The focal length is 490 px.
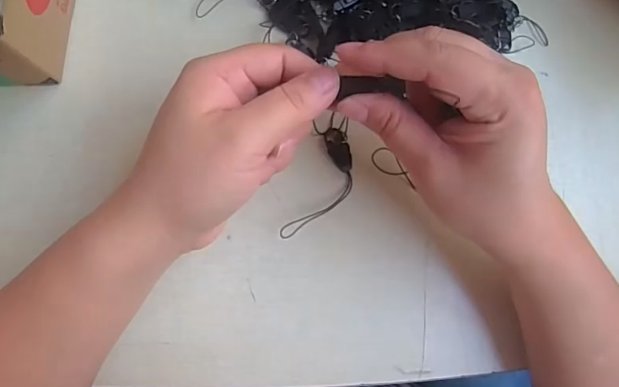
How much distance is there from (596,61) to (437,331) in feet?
0.756

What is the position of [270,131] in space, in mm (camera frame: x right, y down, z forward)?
(-16, -26, 198)

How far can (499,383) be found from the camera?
0.450 metres

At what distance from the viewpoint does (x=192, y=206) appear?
19.9 centimetres

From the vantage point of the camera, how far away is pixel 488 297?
0.949 ft

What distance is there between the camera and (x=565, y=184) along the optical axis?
0.985 feet

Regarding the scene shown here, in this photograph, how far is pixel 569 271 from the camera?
21.6 cm

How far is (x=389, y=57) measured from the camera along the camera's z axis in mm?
187

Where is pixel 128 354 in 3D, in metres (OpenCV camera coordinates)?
(-0.113, 0.098, 0.274)

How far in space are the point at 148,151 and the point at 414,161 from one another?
0.115 metres

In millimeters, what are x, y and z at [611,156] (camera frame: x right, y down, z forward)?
(219, -33, 303)

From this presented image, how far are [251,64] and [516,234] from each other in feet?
0.462

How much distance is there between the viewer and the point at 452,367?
11.36 inches

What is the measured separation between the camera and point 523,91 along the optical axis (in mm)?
176

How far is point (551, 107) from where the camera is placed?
303mm
